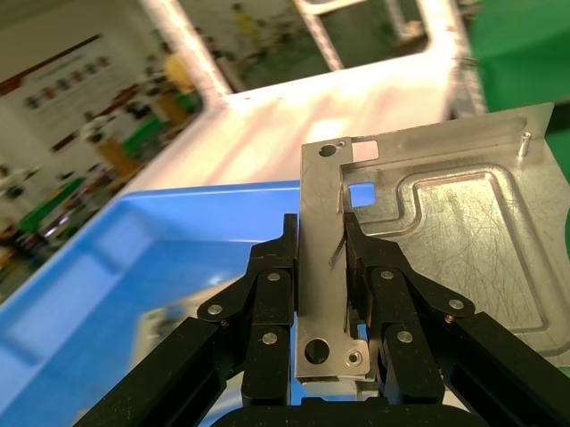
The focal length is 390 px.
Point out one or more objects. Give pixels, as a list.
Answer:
- embossed plate (468,259)

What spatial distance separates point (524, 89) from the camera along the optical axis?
1.368 m

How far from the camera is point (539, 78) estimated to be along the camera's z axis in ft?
4.349

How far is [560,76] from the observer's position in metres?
1.292

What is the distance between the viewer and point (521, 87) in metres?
1.366
